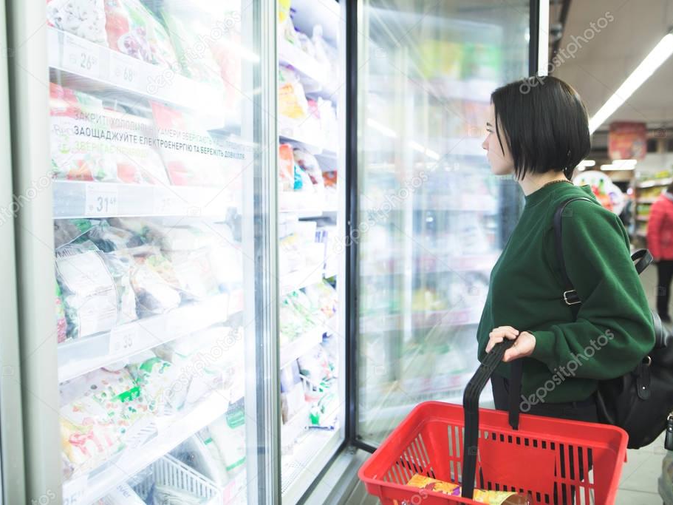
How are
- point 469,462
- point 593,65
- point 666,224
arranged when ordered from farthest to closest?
point 593,65
point 666,224
point 469,462

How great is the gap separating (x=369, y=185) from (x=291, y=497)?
1486 mm

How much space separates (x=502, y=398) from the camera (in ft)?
4.07

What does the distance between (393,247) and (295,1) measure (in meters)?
1.32

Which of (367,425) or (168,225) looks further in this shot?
(367,425)

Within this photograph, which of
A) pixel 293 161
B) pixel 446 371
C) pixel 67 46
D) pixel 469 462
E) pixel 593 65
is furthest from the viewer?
pixel 593 65

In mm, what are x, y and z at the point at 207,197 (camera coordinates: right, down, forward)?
(-397, -169, 1504)

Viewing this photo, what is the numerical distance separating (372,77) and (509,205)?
3.14 ft

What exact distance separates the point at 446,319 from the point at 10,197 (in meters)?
2.30

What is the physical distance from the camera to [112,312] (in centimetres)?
123

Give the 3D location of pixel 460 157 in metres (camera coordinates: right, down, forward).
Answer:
(0.66, -0.51, 2.59)

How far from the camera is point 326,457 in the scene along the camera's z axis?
239 centimetres

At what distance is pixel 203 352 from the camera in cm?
164

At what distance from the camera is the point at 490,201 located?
8.50 ft

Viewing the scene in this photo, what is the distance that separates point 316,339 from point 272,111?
46.9 inches

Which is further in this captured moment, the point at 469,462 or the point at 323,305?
the point at 323,305

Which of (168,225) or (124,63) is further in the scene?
(168,225)

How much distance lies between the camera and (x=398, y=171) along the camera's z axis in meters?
2.58

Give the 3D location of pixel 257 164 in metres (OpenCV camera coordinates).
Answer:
(-0.26, -0.29, 1.62)

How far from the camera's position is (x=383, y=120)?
2572 millimetres

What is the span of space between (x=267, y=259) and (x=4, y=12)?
100 centimetres

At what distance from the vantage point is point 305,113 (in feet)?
7.59

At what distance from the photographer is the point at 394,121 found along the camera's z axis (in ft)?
8.62
